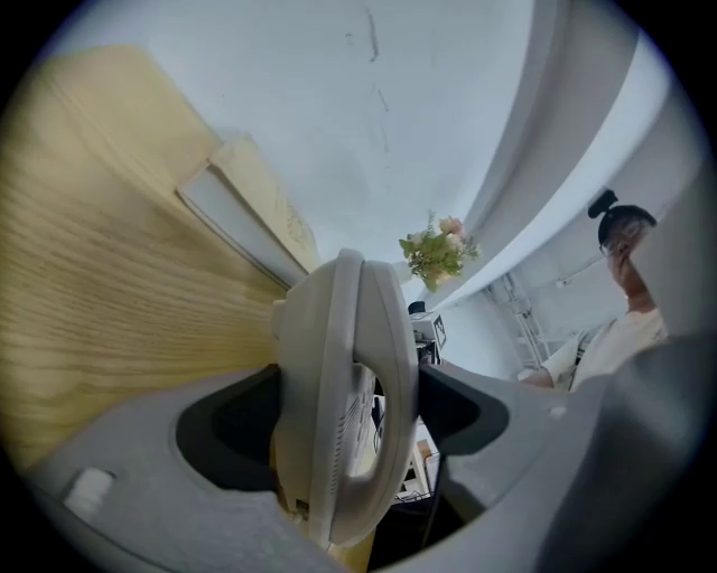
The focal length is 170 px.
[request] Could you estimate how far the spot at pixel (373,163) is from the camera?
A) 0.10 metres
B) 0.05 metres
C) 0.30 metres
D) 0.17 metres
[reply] C
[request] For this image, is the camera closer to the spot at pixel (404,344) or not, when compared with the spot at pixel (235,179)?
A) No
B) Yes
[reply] B
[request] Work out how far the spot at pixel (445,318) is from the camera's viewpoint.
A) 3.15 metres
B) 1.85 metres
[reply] A
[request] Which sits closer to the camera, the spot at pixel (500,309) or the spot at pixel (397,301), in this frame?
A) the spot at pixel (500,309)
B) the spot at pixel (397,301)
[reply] B
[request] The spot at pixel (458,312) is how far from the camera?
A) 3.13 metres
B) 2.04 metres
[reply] A
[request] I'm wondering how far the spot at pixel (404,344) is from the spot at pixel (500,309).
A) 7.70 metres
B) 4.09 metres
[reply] B
